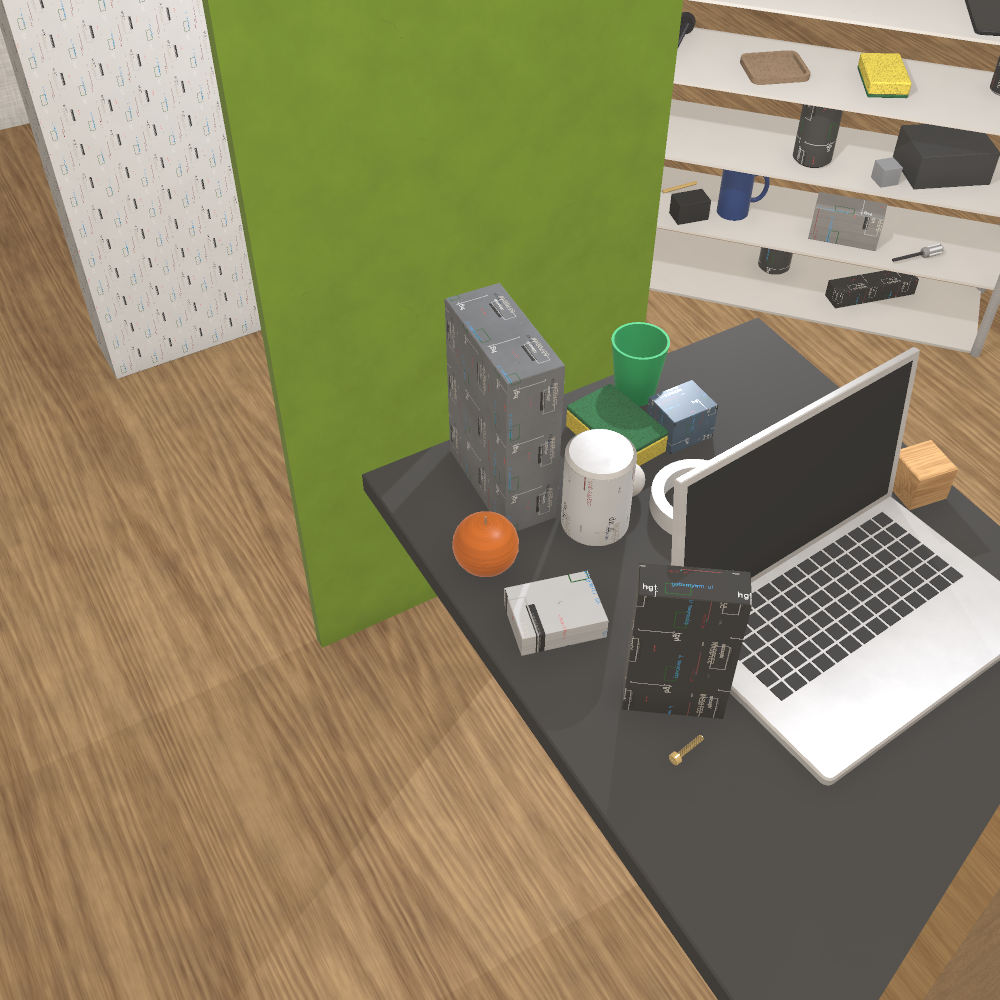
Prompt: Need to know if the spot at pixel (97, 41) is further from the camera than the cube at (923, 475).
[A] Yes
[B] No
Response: [A]

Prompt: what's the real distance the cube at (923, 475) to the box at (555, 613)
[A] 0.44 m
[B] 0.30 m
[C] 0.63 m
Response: [A]

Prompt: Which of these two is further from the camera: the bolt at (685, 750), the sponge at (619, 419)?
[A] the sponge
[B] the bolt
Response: [A]

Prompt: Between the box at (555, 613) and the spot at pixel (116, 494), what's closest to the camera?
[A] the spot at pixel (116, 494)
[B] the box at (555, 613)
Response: [B]

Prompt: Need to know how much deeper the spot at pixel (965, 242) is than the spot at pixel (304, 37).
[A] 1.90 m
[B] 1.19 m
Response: [B]

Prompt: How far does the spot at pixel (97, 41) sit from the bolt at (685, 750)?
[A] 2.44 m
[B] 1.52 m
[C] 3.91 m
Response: [B]

